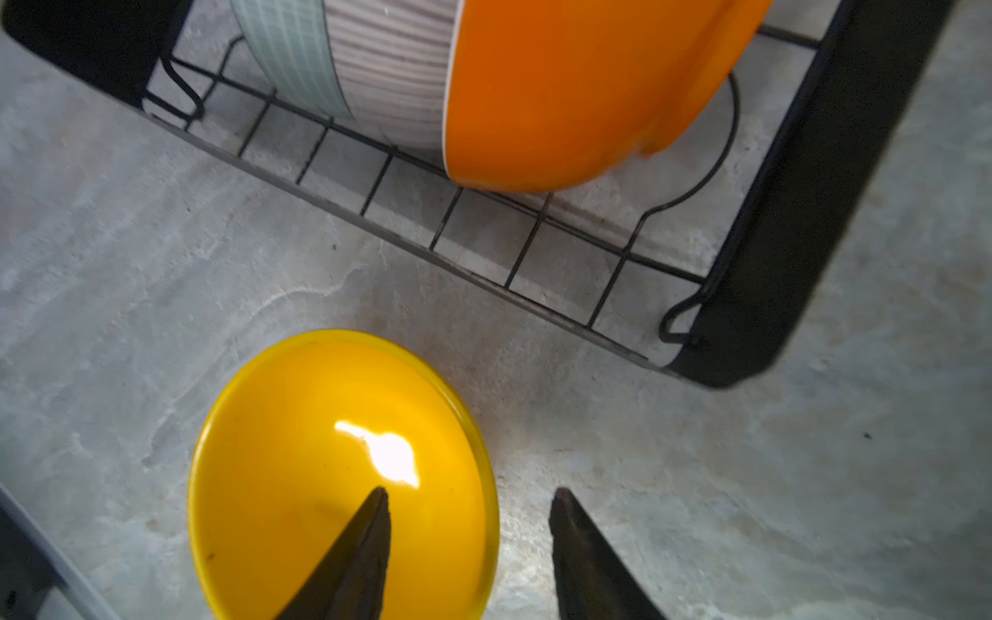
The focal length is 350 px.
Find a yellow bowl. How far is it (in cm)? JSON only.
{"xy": [336, 418], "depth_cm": 15.0}
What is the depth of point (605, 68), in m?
0.081
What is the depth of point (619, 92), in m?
0.086
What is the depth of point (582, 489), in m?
0.157
